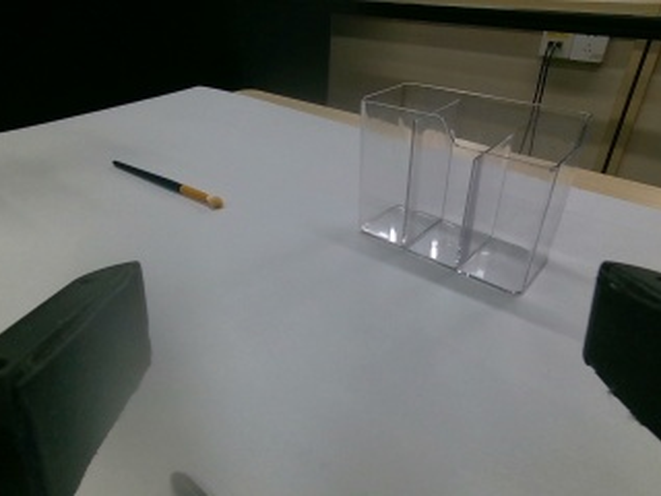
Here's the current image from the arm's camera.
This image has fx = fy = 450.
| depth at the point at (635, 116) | 1.286 m |
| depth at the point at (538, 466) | 0.185 m |
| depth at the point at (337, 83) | 1.908 m |
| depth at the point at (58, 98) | 1.075 m |
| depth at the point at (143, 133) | 0.542 m |
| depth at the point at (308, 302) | 0.275 m |
